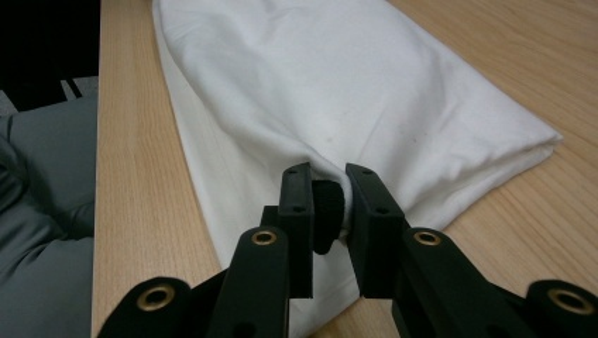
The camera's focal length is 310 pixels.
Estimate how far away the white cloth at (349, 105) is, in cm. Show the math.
Real size ≈ 19.1 cm
Opposite edges: (181, 134), (488, 82)
Size in pixels = √((488 - 181)² + (134 - 82)²) = 311 px
Depth = focal length · real size / size in pixels = 310 · 19.1 / 311 = 19.0 cm
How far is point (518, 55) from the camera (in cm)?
22.5
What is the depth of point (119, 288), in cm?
12.4
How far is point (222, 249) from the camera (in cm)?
13.2
